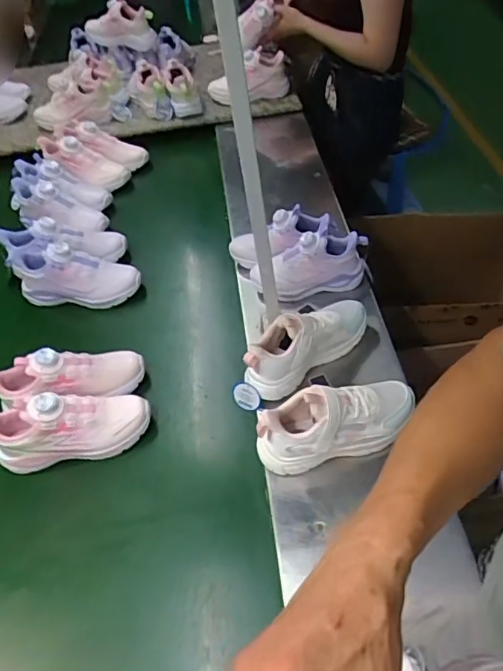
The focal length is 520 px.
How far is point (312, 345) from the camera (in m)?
0.77
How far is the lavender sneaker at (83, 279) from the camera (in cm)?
97.2
